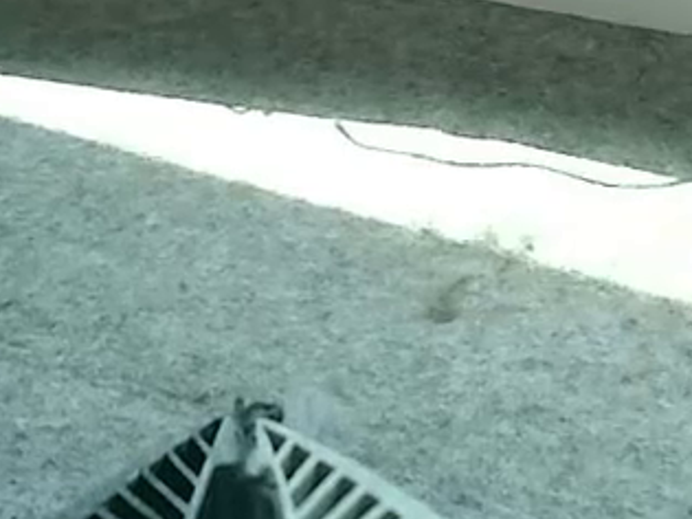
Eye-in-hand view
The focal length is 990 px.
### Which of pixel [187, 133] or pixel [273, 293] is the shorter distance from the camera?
pixel [273, 293]

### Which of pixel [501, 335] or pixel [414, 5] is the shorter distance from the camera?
pixel [501, 335]

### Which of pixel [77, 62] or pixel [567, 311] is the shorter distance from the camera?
pixel [567, 311]

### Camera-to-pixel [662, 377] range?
34.4 cm

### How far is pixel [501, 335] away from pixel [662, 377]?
5.5 cm

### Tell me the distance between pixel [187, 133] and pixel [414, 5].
15.3 cm

